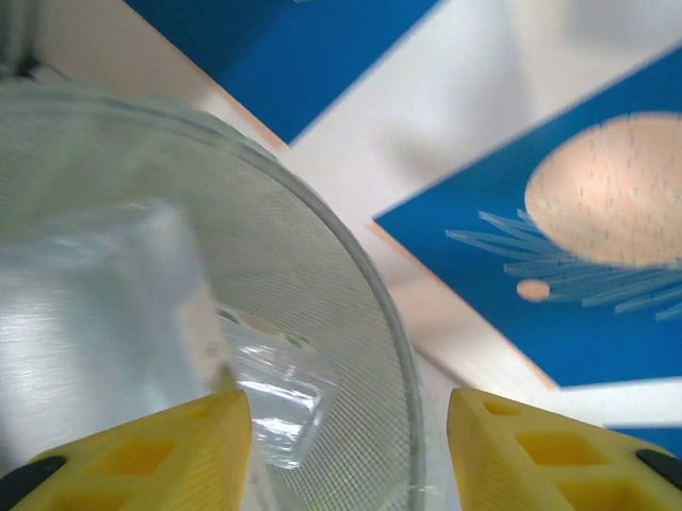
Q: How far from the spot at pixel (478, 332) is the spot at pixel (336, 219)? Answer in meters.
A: Roughly 0.43 meters.
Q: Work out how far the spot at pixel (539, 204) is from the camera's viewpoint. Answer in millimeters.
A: Roughly 397 millimeters.
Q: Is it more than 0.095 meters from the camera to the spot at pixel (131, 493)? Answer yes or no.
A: No.
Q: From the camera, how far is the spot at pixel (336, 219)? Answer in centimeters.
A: Roughly 22 centimeters.
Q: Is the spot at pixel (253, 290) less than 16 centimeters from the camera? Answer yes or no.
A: No.
